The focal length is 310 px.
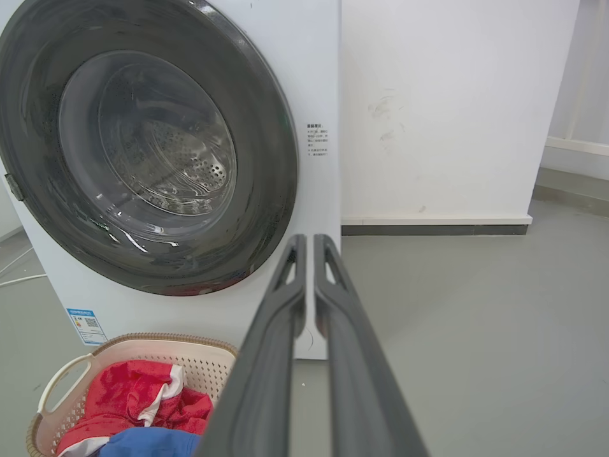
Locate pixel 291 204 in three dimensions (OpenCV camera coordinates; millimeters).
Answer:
(-20, -36, 458)

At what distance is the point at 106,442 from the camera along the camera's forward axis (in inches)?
17.30

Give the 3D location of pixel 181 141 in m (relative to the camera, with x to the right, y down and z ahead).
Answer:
(-0.205, -0.145, 0.517)

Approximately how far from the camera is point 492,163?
102.6cm

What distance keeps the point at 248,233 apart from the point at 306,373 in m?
0.374

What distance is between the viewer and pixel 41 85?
0.445 m

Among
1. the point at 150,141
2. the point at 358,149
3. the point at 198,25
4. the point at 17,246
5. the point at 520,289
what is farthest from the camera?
the point at 17,246

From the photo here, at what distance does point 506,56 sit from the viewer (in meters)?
0.879

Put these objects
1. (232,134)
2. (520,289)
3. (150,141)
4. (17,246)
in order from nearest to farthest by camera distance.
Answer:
(232,134)
(150,141)
(520,289)
(17,246)

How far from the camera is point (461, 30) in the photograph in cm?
86.5

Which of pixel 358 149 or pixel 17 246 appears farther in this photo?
pixel 17 246

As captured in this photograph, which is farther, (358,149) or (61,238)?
(358,149)

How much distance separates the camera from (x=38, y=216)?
1.748 feet

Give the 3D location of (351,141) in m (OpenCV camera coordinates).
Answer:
(0.152, -0.288, 1.028)

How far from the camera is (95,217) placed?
0.550 m

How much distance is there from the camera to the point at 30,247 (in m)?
1.259

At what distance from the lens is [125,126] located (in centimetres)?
51.8

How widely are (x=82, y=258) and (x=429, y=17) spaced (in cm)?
103.6

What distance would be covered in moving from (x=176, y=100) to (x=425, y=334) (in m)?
0.729

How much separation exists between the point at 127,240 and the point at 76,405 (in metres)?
0.293

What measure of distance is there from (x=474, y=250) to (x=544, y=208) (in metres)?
0.510

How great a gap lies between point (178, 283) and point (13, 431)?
18.57 inches

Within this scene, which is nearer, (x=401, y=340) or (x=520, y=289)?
(x=401, y=340)
